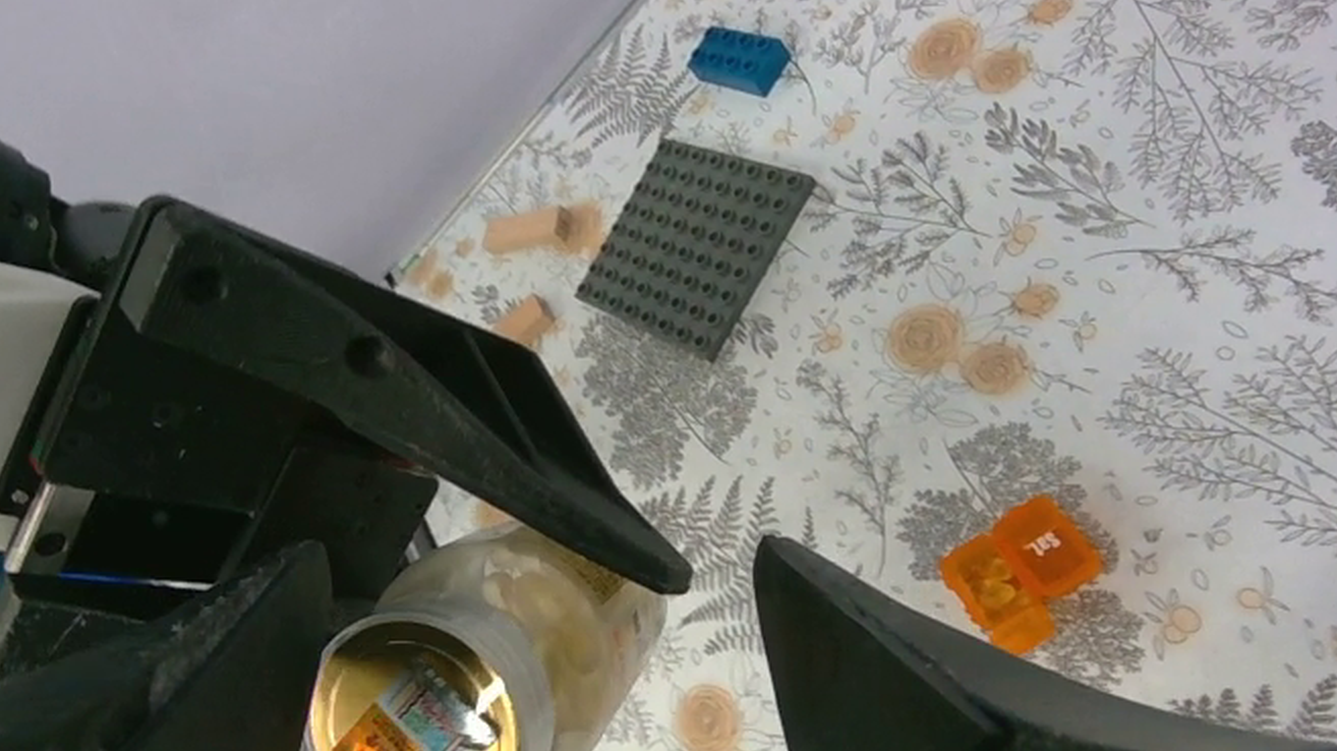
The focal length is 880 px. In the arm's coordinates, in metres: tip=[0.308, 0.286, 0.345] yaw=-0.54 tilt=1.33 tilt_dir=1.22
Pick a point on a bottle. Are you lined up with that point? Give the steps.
Bottle: pixel (475, 682)
Spot straight below the gripper: (670, 595)
Error right in the image ≈ -0.006 m
Error up in the image ≈ -0.021 m
Image right, in the arm's axes = (cos(yaw), sin(yaw)) = (cos(-0.54), sin(-0.54)) = (0.858, -0.514)
Image up, in the arm's axes = (-sin(yaw), cos(yaw)) = (0.514, 0.858)
Move = error right × image right + error up × image up = -0.006 × (0.858, -0.514) + (-0.021) × (0.514, 0.858) = (-0.016, -0.015) m
New position = tip + move = (0.308, 0.286) + (-0.016, -0.015) = (0.292, 0.271) m
Length of the move = √((-0.016)² + (-0.015)²) = 0.022 m
Lined up (within 0.02 m)? 0.022 ≥ 0.02, so no
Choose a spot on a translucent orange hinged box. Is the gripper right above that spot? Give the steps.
Translucent orange hinged box: pixel (1024, 564)
Spot straight below the gripper: (670, 595)
Error right in the image ≈ 0.022 m
Error up in the image ≈ 0.060 m
Image right, in the arm's axes = (cos(yaw), sin(yaw)) = (cos(-0.54), sin(-0.54)) = (0.858, -0.514)
Image up, in the arm's axes = (-sin(yaw), cos(yaw)) = (0.514, 0.858)
Move = error right × image right + error up × image up = 0.022 × (0.858, -0.514) + 0.060 × (0.514, 0.858) = (0.050, 0.040) m
New position = tip + move = (0.308, 0.286) + (0.050, 0.040) = (0.358, 0.326) m
Length of the move = √(0.050² + 0.040²) = 0.064 m
Lined up (within 0.02 m)? 0.064 ≥ 0.02, so no
